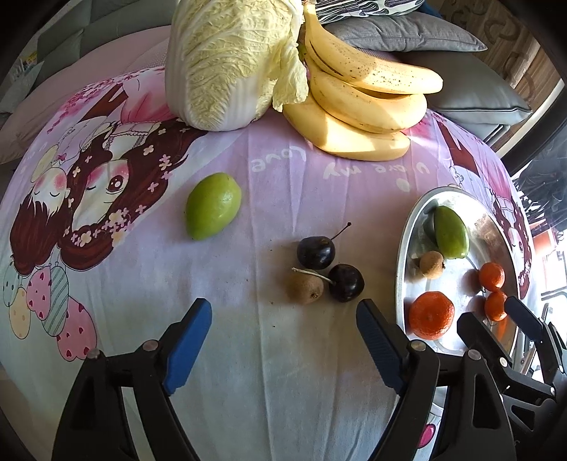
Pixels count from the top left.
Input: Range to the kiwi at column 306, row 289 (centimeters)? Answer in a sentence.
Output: From the viewpoint of this photo, the kiwi at column 306, row 289 is 14.0 centimeters away.
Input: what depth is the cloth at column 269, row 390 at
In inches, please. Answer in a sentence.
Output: Measured from the camera, the cloth at column 269, row 390 is 5.1 inches away.
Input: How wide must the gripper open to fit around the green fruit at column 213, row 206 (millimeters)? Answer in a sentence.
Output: The width of the green fruit at column 213, row 206 is 50 millimeters.
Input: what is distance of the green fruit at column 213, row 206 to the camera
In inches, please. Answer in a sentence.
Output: The range from the camera to the green fruit at column 213, row 206 is 5.7 inches.
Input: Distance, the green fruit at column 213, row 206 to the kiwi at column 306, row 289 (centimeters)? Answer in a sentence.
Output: The straight-line distance between the green fruit at column 213, row 206 and the kiwi at column 306, row 289 is 8.5 centimeters.
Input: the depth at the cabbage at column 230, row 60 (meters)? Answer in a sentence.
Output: The z-distance from the camera to the cabbage at column 230, row 60 is 0.106 meters.
